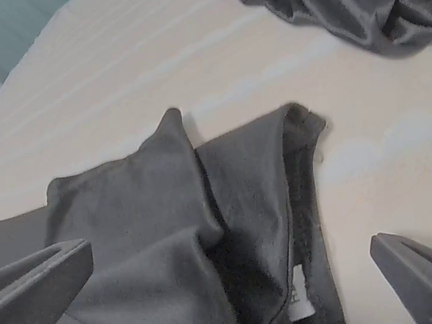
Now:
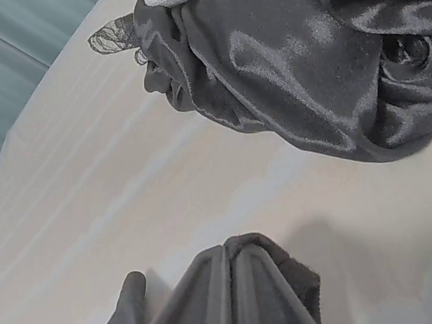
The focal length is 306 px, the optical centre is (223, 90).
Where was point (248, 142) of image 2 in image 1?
[294, 32]
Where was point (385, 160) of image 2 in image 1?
[386, 56]
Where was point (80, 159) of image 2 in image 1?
[138, 32]
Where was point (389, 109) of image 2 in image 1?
[399, 20]
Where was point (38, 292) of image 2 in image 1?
[68, 128]
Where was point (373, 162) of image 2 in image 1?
[377, 55]
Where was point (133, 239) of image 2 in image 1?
[177, 87]
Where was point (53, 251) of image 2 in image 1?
[93, 98]
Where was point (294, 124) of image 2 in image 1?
[333, 18]
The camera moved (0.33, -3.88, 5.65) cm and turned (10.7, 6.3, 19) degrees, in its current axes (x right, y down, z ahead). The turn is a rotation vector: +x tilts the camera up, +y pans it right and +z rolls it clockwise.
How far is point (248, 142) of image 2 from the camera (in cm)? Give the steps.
In image 1: (294, 32)
Lens distortion: small
With the camera's turn undone = (294, 32) rotated by (-10.7, -6.3, -19) degrees = (246, 76)
Disparity in y = 76 − 142 = -66 px
Pixels from centre = 76 − 90 = -14 px
Depth = (focal length × move down − pixels from centre × move ahead) / disparity = (306 × (-3.88) − (-14) × 5.65) / (-66) = (-1187.28 − (-79.1)) / (-66) = -1108.18 / (-66) = 16.8 cm
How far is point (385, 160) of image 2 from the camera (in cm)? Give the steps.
In image 1: (386, 56)
Lens distortion: too large to triangulate
Depth by eye ≈ 10.1 cm
